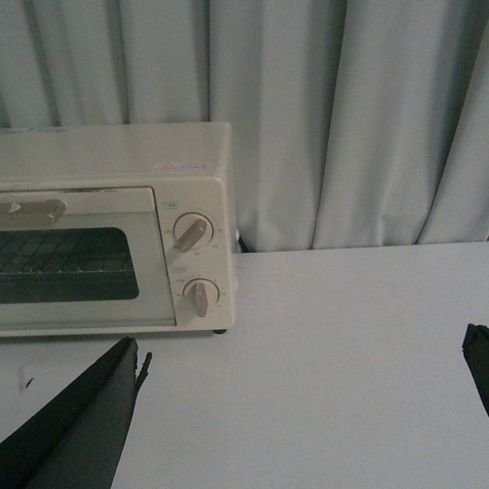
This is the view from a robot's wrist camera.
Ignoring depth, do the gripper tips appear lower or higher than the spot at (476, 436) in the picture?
higher

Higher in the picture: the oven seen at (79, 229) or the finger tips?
the oven seen at (79, 229)

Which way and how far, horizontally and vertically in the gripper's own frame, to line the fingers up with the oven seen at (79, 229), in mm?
left 173 mm, down 107 mm

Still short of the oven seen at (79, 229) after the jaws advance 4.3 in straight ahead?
yes

